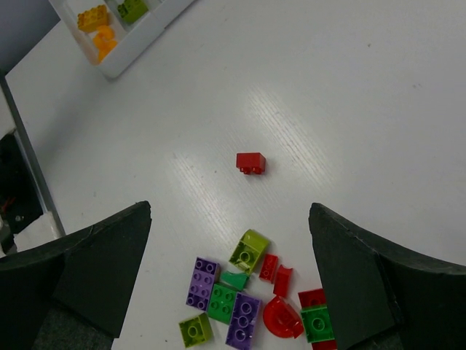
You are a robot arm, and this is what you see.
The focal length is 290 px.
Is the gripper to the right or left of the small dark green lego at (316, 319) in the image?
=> left
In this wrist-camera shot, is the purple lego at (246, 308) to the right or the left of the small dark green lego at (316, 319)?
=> left
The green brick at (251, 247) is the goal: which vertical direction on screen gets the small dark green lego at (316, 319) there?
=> up
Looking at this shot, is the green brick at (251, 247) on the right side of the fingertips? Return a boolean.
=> true
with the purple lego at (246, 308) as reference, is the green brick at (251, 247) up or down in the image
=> up
